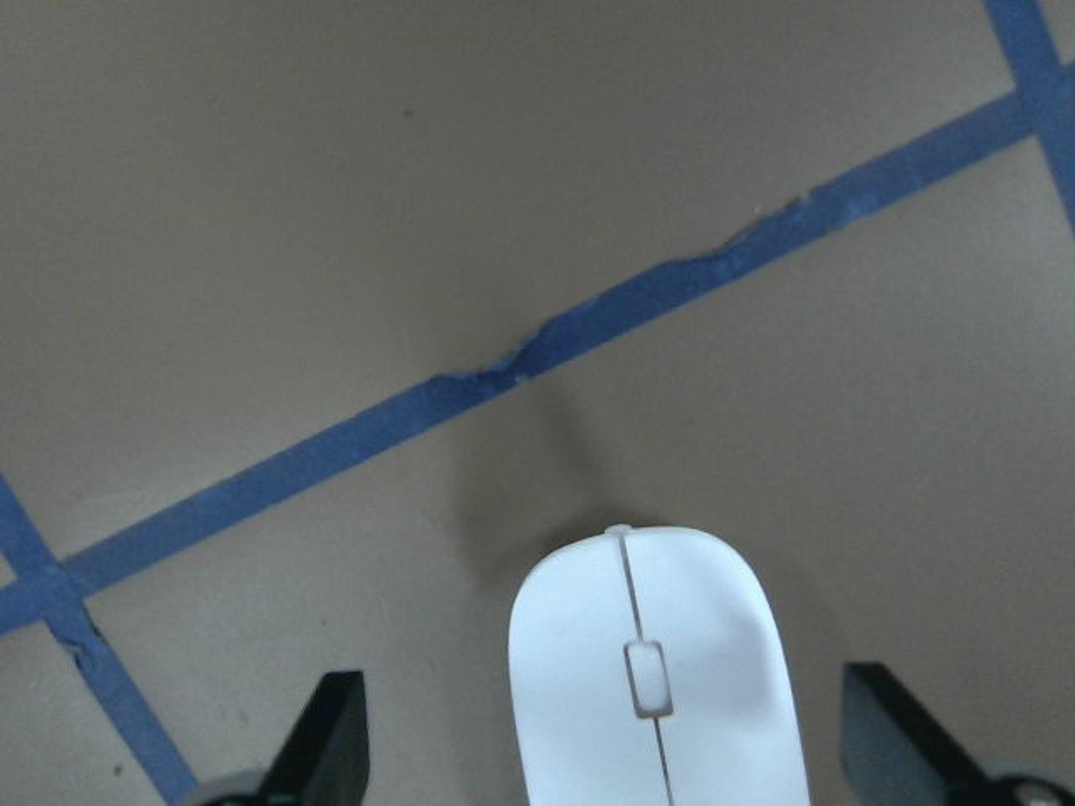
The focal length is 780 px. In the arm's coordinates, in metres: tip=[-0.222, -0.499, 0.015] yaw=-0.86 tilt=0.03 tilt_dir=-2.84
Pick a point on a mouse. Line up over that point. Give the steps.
Mouse: pixel (657, 687)
Going straight down, the gripper lands at: (600, 689)
Offset right in the image ≈ 0.011 m
Offset up in the image ≈ 0.002 m
Image right, in the arm's axes = (cos(yaw), sin(yaw)) = (cos(-0.86), sin(-0.86)) = (0.652, -0.758)
Image up, in the arm's axes = (-sin(yaw), cos(yaw)) = (0.758, 0.652)
Move = offset right · image right + offset up · image up = 0.011 · (0.652, -0.758) + 0.002 · (0.758, 0.652) = (0.009, -0.007) m
Target = tip + move = (-0.222, -0.499) + (0.009, -0.007) = (-0.213, -0.506) m
Distance to move = √(0.009² + (-0.007)²) = 0.011 m
Lined up to begin with (within 0.02 m)? 0.011 < 0.02, so yes
